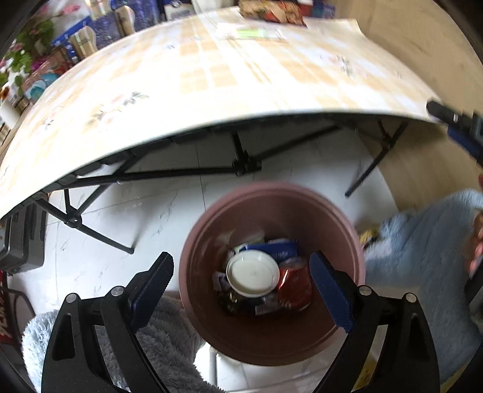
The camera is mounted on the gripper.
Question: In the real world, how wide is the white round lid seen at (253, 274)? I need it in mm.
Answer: 91mm or so.

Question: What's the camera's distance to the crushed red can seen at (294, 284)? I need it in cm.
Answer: It's roughly 32.0cm from the lens.

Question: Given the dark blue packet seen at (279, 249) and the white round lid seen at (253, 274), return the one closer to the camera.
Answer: The white round lid is closer.

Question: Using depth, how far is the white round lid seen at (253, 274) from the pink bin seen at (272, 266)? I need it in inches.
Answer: Approximately 1.4in.

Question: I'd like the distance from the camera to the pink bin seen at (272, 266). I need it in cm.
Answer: Maybe 30.3cm.

